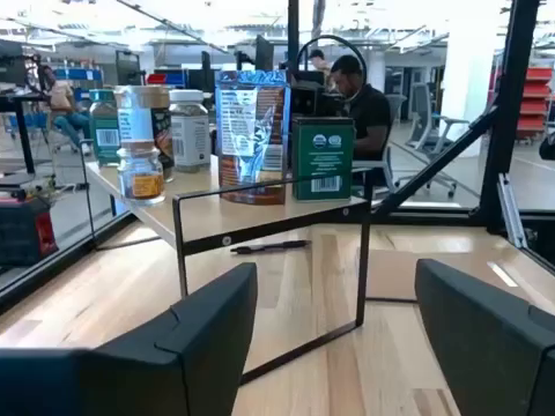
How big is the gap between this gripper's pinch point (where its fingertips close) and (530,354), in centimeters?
5.6

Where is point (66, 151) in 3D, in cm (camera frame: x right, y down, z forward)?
(-243.2, -64.9, 449.7)

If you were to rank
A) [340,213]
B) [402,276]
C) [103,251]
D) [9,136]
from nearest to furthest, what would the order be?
[340,213], [402,276], [103,251], [9,136]

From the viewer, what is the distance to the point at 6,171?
367.2 centimetres

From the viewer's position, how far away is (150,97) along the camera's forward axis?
42.7 centimetres

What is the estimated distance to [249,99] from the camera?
341 mm

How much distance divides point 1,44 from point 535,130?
5980 millimetres

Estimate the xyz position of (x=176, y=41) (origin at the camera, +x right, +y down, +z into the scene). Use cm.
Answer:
(-108.3, -180.2, 412.5)

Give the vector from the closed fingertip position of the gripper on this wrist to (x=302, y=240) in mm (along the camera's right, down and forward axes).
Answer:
(27, 38, 554)

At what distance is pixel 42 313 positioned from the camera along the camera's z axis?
1.481 feet

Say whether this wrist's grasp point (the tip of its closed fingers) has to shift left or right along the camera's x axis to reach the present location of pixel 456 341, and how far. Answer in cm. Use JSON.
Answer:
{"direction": "right", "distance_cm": 2.3}

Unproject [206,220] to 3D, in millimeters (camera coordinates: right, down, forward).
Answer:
(-56, 10, 304)

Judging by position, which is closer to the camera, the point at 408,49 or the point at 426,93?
the point at 426,93

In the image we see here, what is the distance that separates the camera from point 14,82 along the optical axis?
3611 mm

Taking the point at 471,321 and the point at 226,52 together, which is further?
the point at 226,52

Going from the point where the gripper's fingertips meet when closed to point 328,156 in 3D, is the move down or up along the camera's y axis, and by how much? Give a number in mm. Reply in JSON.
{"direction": "up", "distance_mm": 68}

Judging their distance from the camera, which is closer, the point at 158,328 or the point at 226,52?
the point at 158,328

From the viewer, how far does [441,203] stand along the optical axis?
825mm

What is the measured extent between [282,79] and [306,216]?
126 mm

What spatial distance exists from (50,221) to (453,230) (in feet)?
7.799

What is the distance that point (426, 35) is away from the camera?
3974mm

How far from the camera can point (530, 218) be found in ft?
2.365

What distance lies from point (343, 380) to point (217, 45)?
14.236 ft

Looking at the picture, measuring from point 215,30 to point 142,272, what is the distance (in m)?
4.122

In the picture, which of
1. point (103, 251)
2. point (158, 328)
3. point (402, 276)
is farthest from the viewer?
point (103, 251)

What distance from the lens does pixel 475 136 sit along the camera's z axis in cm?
68.6

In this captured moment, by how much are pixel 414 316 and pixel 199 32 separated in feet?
14.167
